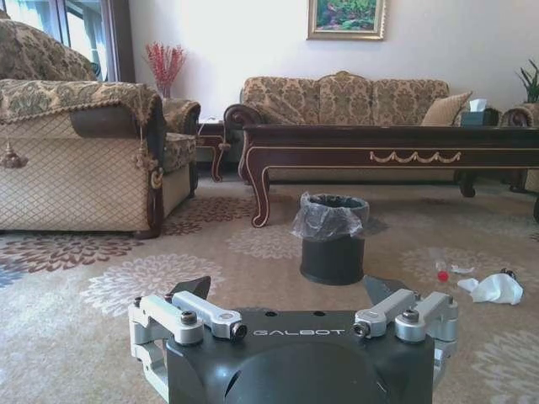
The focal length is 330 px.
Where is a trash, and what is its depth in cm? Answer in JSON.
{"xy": [498, 288], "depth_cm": 97.7}
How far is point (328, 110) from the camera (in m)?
3.239
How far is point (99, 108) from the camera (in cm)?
120.3
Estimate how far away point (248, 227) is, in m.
1.691
